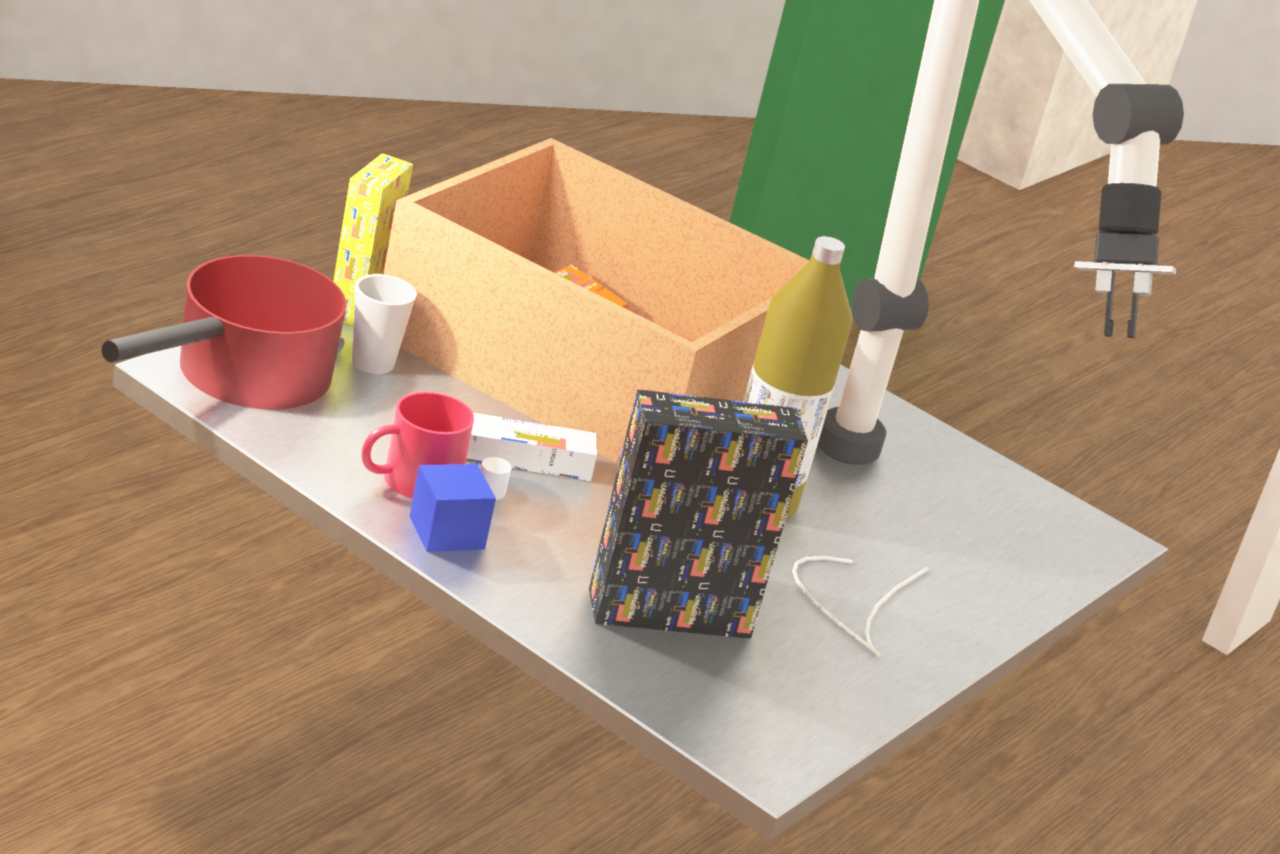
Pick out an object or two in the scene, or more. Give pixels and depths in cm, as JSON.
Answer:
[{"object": "box", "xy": [369, 223], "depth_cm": 263.8}]

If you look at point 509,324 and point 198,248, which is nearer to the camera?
point 509,324

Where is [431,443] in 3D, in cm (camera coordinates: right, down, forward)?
(-21.0, 1.7, 238.7)

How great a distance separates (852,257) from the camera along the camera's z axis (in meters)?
4.41

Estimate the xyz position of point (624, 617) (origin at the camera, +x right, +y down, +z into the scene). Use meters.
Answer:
(-0.015, 0.185, 2.300)

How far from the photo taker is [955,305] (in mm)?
4691

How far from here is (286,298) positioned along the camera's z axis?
2.62 metres

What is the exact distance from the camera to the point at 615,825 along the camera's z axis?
3114 millimetres

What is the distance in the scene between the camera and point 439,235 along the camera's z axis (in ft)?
8.52

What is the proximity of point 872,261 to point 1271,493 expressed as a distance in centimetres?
107.3

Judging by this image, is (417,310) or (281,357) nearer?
(281,357)

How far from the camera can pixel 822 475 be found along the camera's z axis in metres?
2.64

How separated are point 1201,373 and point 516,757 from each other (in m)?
2.02

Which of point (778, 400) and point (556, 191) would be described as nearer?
point (778, 400)

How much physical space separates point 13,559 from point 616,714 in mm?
1428

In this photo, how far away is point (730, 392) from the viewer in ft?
8.50

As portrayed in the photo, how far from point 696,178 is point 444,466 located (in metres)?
2.66

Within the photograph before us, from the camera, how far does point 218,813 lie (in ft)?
9.75
